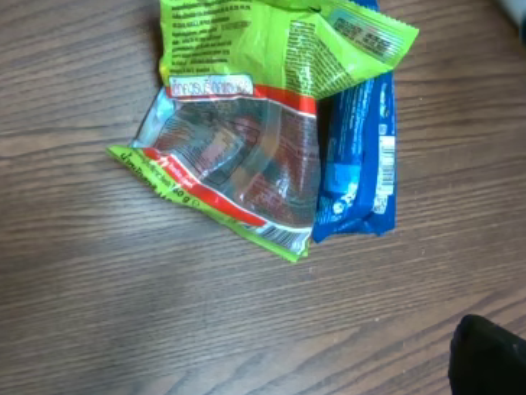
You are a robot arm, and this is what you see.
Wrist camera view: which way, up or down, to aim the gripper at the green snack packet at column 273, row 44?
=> up
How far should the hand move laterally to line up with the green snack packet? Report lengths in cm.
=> right 4.0
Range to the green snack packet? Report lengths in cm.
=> 24.6
